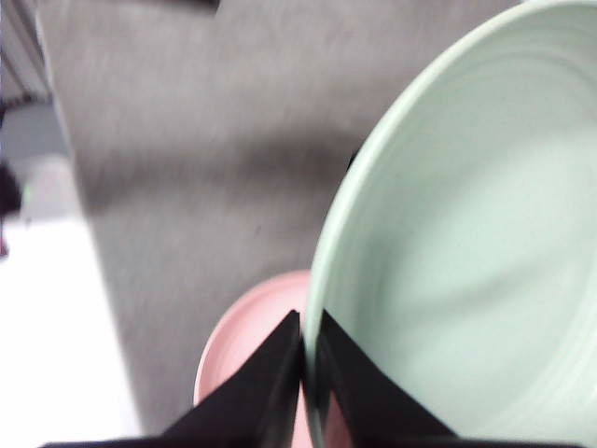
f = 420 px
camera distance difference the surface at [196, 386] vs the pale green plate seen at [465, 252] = 17 cm
